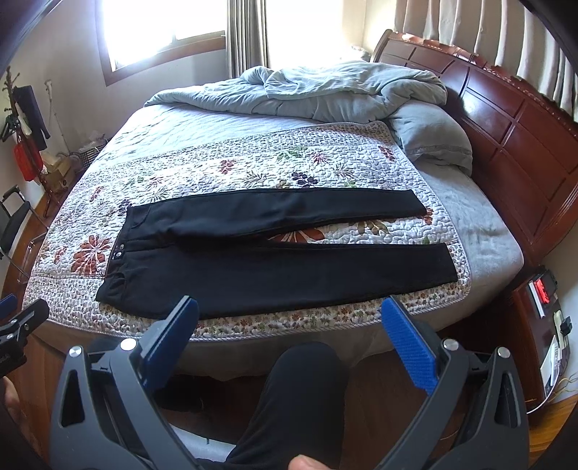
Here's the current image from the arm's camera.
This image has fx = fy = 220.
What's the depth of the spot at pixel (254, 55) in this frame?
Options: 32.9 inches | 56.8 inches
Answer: 56.8 inches
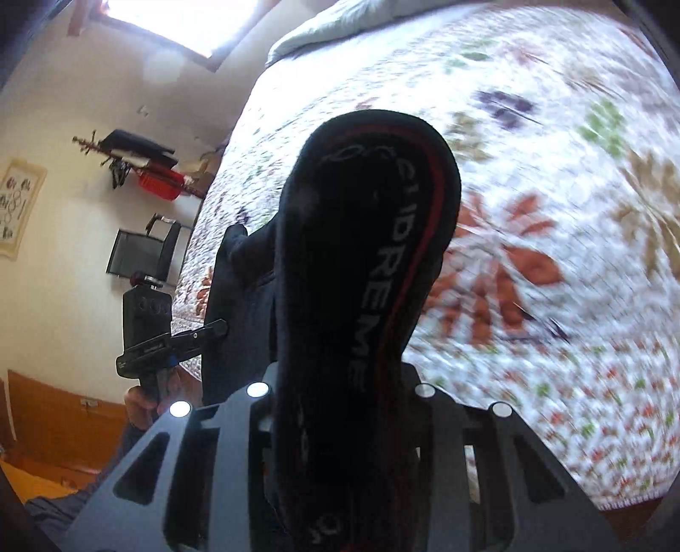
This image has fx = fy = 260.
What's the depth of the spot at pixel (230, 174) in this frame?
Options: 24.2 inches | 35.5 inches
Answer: 35.5 inches
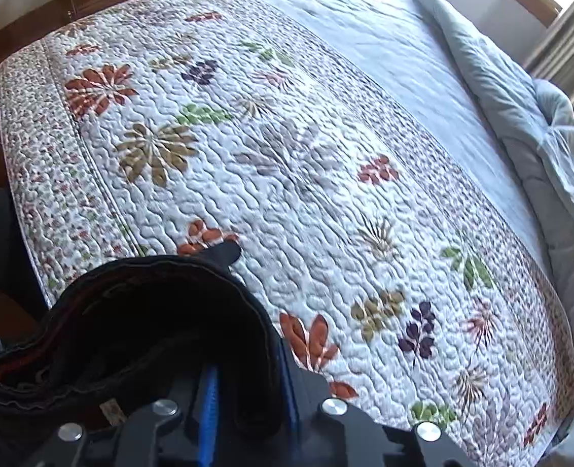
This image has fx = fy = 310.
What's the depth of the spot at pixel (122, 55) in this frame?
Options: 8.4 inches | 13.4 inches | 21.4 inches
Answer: 21.4 inches
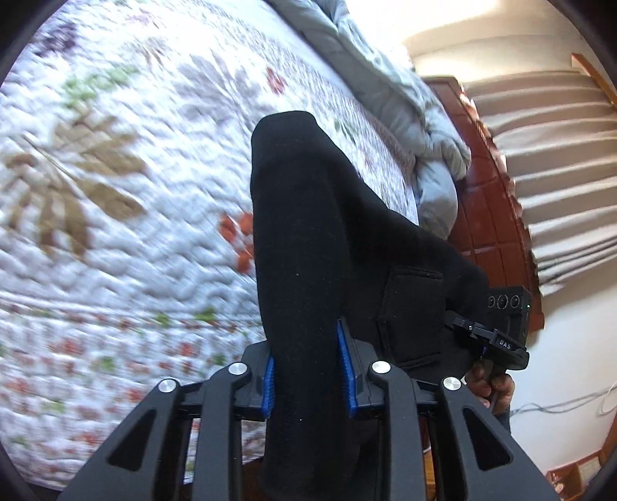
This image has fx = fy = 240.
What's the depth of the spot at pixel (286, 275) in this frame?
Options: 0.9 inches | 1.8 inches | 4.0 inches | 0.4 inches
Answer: 4.0 inches
